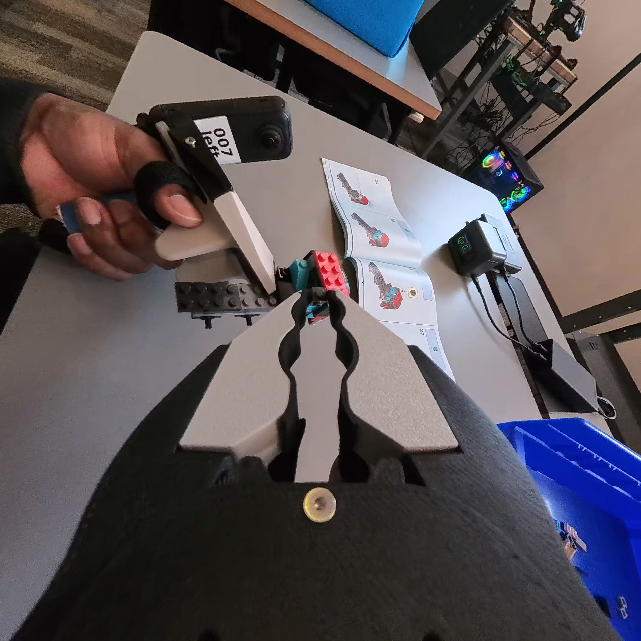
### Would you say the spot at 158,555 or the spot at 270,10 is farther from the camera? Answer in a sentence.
In this photo, of the spot at 158,555 and the spot at 270,10, the more distant one is the spot at 270,10.

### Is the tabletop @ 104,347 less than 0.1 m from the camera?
No

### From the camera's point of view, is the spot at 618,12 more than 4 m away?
No

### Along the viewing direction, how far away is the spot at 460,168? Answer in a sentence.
The camera is separated from the spot at 460,168 by 2.656 m.

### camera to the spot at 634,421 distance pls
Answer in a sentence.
The range from the camera to the spot at 634,421 is 1.548 m.

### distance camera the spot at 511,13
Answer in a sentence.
From the look of it, the spot at 511,13 is 1.780 m from the camera.

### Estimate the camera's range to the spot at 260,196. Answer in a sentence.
The camera's distance to the spot at 260,196 comes out to 0.337 m.

